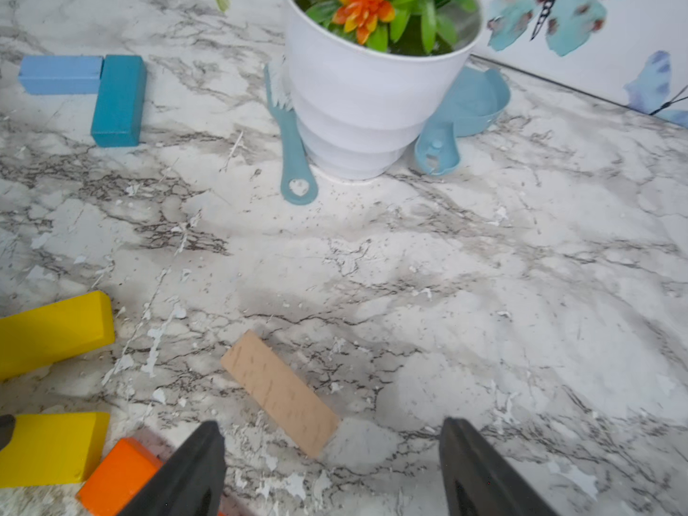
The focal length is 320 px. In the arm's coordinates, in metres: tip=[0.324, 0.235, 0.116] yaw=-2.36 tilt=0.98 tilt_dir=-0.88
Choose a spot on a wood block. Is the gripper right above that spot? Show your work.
Wood block: at (258, 369)
Spot straight below the gripper: (303, 446)
Offset right in the image ≈ -0.028 m
Offset up in the image ≈ 0.037 m
Image right, in the arm's axes = (cos(yaw), sin(yaw)) = (cos(-2.36), sin(-2.36)) = (-0.710, -0.704)
Image up, in the arm's axes = (-sin(yaw), cos(yaw)) = (0.704, -0.710)
Move = offset right × image right + offset up × image up = -0.028 × (-0.710, -0.704) + 0.037 × (0.704, -0.710) = (0.046, -0.007) m
Goal = tip + move = (0.324, 0.235) + (0.046, -0.007) = (0.370, 0.228) m
Distance to move = √(0.046² + (-0.007)²) = 0.047 m
Lined up (within 0.02 m)? 0.047 ≥ 0.02, so no
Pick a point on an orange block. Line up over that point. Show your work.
Orange block: at (129, 466)
Spot straight below the gripper: (303, 446)
Offset right in the image ≈ -0.088 m
Offset up in the image ≈ -0.010 m
Image right, in the arm's axes = (cos(yaw), sin(yaw)) = (cos(-2.36), sin(-2.36)) = (-0.710, -0.704)
Image up, in the arm's axes = (-sin(yaw), cos(yaw)) = (0.704, -0.710)
Move = offset right × image right + offset up × image up = -0.088 × (-0.710, -0.704) + (-0.010) × (0.704, -0.710) = (0.055, 0.069) m
Goal = tip + move = (0.324, 0.235) + (0.055, 0.069) = (0.379, 0.304) m
Distance to move = √(0.055² + 0.069²) = 0.088 m
Lined up before the move (within 0.02 m)? 0.088 ≥ 0.02, so no
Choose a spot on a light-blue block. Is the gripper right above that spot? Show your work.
Light-blue block: at (50, 74)
Spot straight below the gripper: (303, 446)
Offset right in the image ≈ -0.221 m
Offset up in the image ≈ 0.249 m
Image right, in the arm's axes = (cos(yaw), sin(yaw)) = (cos(-2.36), sin(-2.36)) = (-0.710, -0.704)
Image up, in the arm's axes = (-sin(yaw), cos(yaw)) = (0.704, -0.710)
Move = offset right × image right + offset up × image up = -0.221 × (-0.710, -0.704) + 0.249 × (0.704, -0.710) = (0.332, -0.021) m
Goal = tip + move = (0.324, 0.235) + (0.332, -0.021) = (0.656, 0.214) m
Distance to move = √(0.332² + (-0.021)²) = 0.333 m
Lined up (within 0.02 m)? 0.333 ≥ 0.02, so no
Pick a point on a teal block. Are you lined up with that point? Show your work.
Teal block: at (122, 83)
Spot straight below the gripper: (303, 446)
Offset right in the image ≈ -0.164 m
Offset up in the image ≈ 0.248 m
Image right, in the arm's axes = (cos(yaw), sin(yaw)) = (cos(-2.36), sin(-2.36)) = (-0.710, -0.704)
Image up, in the arm's axes = (-sin(yaw), cos(yaw)) = (0.704, -0.710)
Move = offset right × image right + offset up × image up = -0.164 × (-0.710, -0.704) + 0.248 × (0.704, -0.710) = (0.291, -0.061) m
Goal = tip + move = (0.324, 0.235) + (0.291, -0.061) = (0.615, 0.174) m
Distance to move = √(0.291² + (-0.061)²) = 0.297 m
Lined up (within 0.02 m)? 0.297 ≥ 0.02, so no
